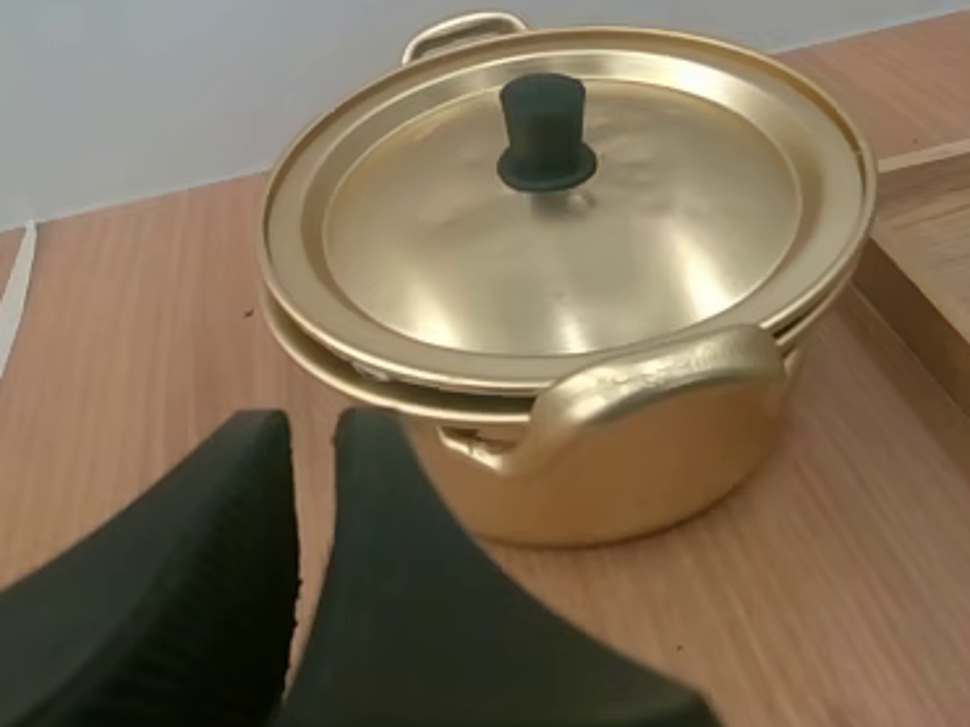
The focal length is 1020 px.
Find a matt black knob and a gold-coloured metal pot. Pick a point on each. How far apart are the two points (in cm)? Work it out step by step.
Matt black knob: pixel (547, 129), depth ≈ 27.2 cm
Gold-coloured metal pot: pixel (628, 458), depth ≈ 23.4 cm
Offset across the image ≈ 8.1 cm
Depth offset = 27.2 − 23.4 = 3.8 cm
Straight-line distance = √(offset across the image² + depth offset²) = √(8.1² + 3.8²) = 8.9 cm
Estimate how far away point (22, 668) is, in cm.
6.5
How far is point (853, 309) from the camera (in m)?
0.34
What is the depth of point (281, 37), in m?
0.47
